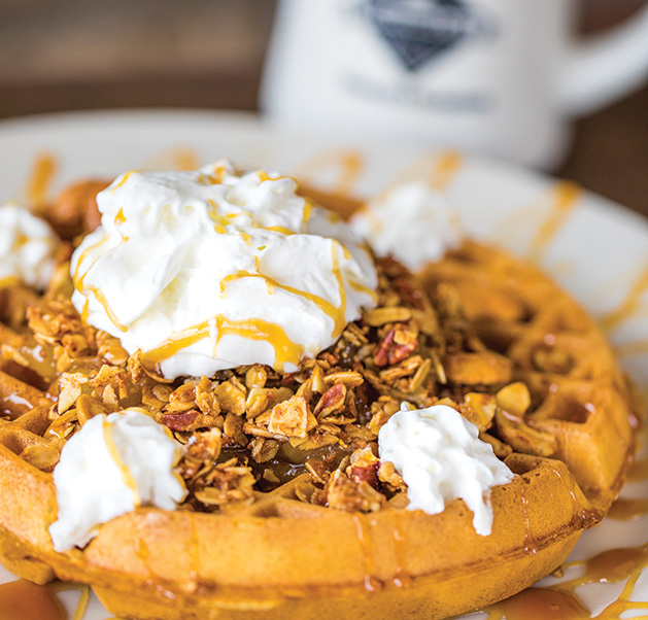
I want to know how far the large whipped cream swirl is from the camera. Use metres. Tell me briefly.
Depth: 0.310 meters.
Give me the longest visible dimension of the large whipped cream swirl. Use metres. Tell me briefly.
Roughly 0.078 meters at its longest.
